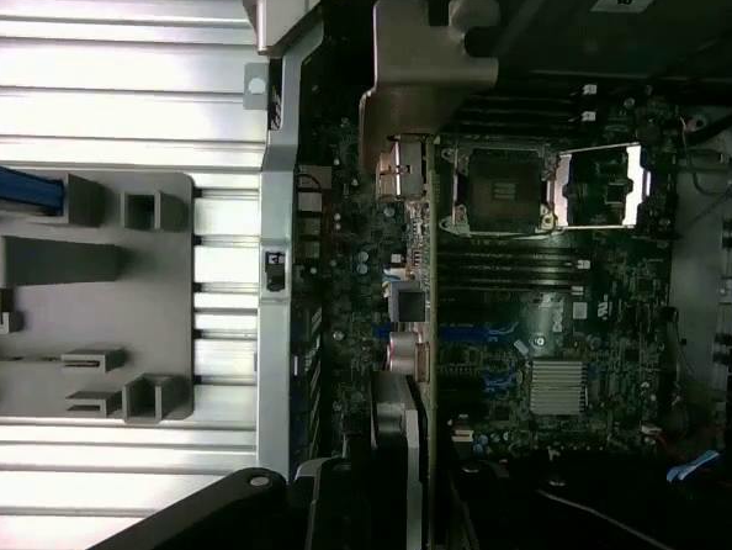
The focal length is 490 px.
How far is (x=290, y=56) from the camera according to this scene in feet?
0.836

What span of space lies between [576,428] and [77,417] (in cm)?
41.4

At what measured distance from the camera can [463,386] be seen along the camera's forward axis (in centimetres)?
39.5

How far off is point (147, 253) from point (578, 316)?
361mm

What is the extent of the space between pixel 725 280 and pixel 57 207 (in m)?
0.542

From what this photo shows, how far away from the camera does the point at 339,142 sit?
389mm

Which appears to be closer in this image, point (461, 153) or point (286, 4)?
point (286, 4)

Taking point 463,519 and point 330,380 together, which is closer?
point 463,519

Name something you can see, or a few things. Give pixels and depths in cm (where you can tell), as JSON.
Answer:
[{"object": "gpu", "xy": [408, 302]}, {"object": "motherboard", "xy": [557, 307], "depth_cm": 39.4}]

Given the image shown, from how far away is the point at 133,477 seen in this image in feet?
1.367

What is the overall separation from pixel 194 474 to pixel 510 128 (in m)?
0.394

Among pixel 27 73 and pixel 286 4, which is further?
pixel 27 73

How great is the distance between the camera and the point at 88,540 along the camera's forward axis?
417 mm

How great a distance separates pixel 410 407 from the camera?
12.5cm

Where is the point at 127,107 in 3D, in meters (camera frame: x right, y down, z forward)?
(-0.199, -0.140, 0.408)

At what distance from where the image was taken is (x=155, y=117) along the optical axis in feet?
1.338

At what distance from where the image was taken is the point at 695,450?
1.306 feet

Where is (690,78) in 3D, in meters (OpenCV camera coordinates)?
(0.256, -0.155, 0.381)
